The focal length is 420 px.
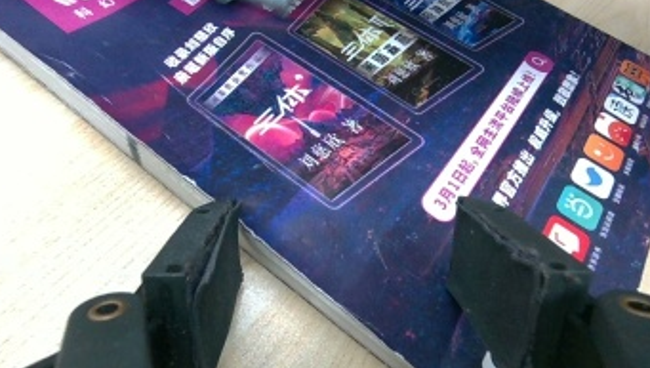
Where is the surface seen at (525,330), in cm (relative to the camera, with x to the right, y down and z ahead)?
(3.7, 2.7, 7.7)

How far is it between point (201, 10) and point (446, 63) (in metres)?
0.142

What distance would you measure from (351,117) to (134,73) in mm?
105

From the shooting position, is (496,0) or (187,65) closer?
(187,65)

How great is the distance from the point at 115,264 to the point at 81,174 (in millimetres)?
47

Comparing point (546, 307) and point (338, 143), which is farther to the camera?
point (338, 143)

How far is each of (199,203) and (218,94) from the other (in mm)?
58

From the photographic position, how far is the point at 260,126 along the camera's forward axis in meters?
0.189

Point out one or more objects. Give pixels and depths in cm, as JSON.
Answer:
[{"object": "cover", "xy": [340, 115], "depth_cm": 20.2}]

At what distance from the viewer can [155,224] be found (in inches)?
6.49

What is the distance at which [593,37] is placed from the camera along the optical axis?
0.302 meters

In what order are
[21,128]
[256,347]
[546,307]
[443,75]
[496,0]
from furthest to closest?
1. [496,0]
2. [443,75]
3. [21,128]
4. [256,347]
5. [546,307]

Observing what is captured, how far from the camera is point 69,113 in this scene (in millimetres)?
190

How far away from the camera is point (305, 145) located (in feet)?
0.614

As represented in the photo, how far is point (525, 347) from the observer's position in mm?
77

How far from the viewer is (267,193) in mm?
168

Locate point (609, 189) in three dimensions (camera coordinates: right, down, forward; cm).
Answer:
(14.2, 0.3, 20.9)

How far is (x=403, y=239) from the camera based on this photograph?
16.8 cm
